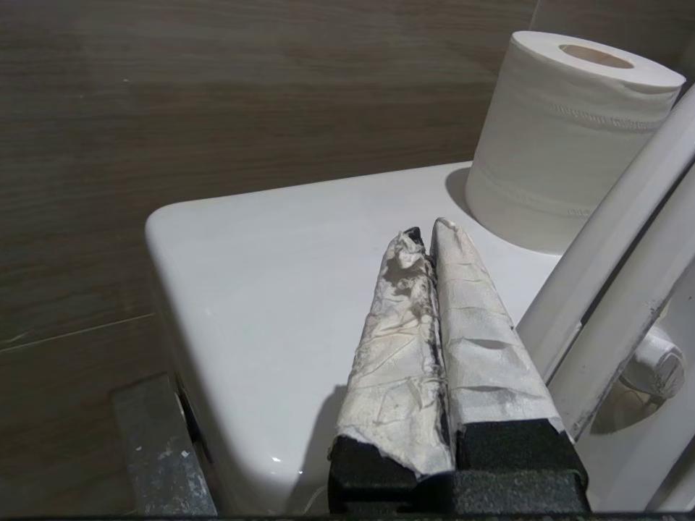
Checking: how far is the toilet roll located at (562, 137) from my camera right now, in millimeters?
around 244 mm
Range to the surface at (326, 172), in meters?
around 0.426 m
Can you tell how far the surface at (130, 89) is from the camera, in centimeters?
around 31.6 cm
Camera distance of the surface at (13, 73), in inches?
around 11.2 in
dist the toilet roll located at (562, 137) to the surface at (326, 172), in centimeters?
around 22.5 cm
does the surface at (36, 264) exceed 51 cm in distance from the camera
nope
